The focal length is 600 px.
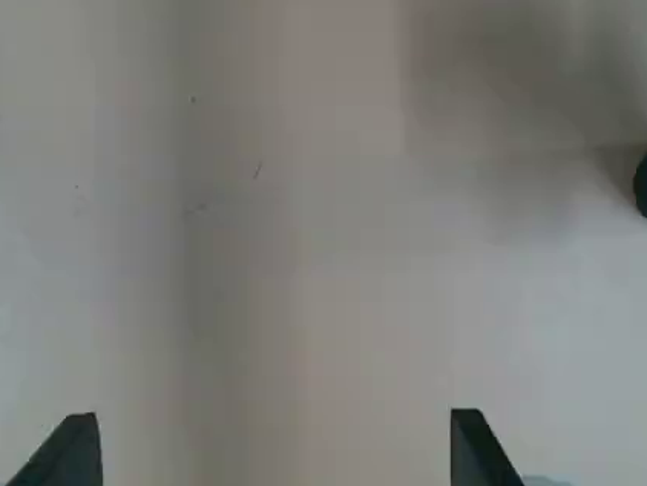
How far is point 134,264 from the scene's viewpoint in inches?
25.29

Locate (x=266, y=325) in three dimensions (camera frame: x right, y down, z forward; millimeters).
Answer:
(-63, 90, 658)

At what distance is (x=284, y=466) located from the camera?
68.5cm

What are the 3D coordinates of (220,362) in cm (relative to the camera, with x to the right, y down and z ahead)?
(-11.4, 13.2, 66.3)

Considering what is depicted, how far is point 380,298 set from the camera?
0.655m

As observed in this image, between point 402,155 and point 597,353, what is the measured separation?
311 mm

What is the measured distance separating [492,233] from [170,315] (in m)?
0.361

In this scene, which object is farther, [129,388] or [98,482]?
[129,388]

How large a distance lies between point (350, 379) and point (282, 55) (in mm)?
359

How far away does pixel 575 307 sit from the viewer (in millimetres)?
662

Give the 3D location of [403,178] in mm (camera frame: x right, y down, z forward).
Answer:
(86, -69, 634)

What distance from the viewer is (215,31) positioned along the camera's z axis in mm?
604

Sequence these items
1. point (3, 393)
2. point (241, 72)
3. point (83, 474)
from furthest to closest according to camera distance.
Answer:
point (3, 393) > point (241, 72) > point (83, 474)

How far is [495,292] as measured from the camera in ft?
2.156

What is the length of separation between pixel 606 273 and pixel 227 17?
0.493 metres

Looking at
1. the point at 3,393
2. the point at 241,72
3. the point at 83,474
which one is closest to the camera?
the point at 83,474

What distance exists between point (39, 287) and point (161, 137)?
21.4 centimetres

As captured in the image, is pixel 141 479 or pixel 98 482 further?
pixel 141 479

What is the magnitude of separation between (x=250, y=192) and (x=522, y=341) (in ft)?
1.118

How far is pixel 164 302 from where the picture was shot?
0.650m

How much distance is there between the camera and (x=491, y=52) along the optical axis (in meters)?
0.614

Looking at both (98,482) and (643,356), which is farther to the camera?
(643,356)

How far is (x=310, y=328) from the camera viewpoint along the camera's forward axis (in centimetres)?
65.9
